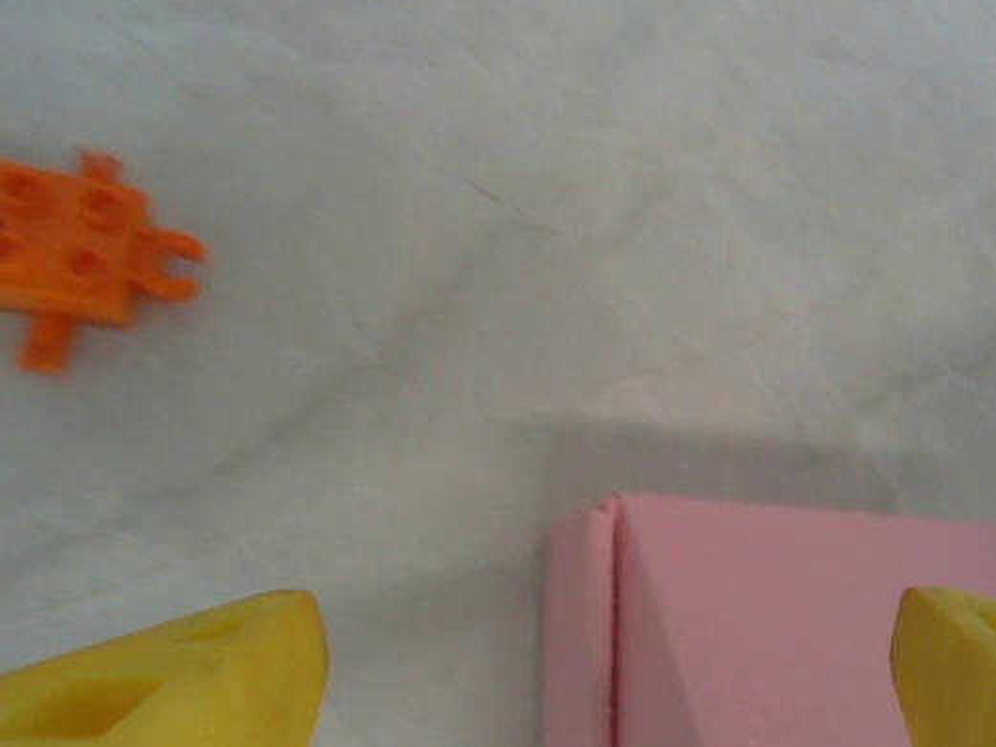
Operator: how much do we shift the wrist sideways to center the fingers on the pink paper box at [719, 633]
Report lengths in mm. A rough figure will do.
Robot: Right 26 mm
Operator: How far in the gripper's pointing direction does the pink paper box at [719, 633] lie beyond the fingertips in mm? A rough figure will do.
Robot: 55 mm
